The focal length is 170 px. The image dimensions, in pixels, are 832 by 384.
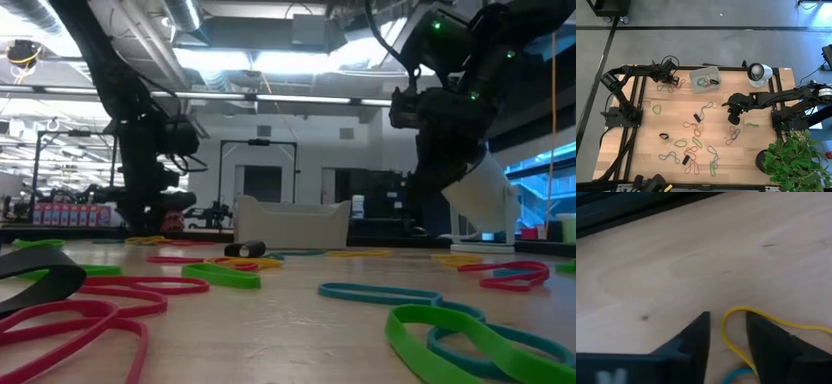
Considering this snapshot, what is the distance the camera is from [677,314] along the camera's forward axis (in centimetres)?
10.4

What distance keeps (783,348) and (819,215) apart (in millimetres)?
81

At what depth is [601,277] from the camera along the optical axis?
111 mm

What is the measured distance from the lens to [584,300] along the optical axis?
0.11 meters

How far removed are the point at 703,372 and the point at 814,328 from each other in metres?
0.07

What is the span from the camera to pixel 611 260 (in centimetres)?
11.1

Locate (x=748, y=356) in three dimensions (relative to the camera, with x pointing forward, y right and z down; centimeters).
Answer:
(9.8, 2.6, 4.0)

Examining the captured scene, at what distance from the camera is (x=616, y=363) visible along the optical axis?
35 millimetres

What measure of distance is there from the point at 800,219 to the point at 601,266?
0.12m

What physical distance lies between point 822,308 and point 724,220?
0.07 m

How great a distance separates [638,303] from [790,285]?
9.1cm

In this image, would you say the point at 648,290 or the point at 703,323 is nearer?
the point at 703,323

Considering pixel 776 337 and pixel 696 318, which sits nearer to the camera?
pixel 776 337

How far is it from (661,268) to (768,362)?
78 mm

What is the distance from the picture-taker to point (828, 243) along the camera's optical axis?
0.10 meters

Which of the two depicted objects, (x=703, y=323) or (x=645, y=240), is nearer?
(x=703, y=323)

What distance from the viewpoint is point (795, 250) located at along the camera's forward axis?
97 mm

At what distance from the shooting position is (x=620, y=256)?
0.362ft

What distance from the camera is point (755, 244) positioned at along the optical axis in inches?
3.95

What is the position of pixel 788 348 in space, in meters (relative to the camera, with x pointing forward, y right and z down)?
(0.061, 0.030, 0.022)

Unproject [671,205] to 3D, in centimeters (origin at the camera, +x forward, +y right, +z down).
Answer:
(10.7, -2.0, -5.1)
